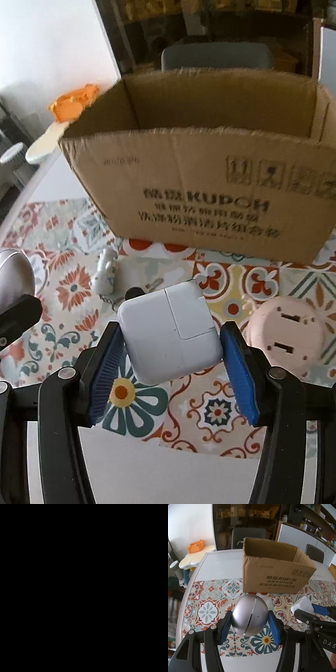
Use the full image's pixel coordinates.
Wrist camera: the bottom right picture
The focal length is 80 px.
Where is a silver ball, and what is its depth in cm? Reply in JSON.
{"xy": [249, 615], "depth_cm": 9.4}
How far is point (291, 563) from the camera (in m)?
0.174
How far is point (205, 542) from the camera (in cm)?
107.3
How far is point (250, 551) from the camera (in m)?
0.287
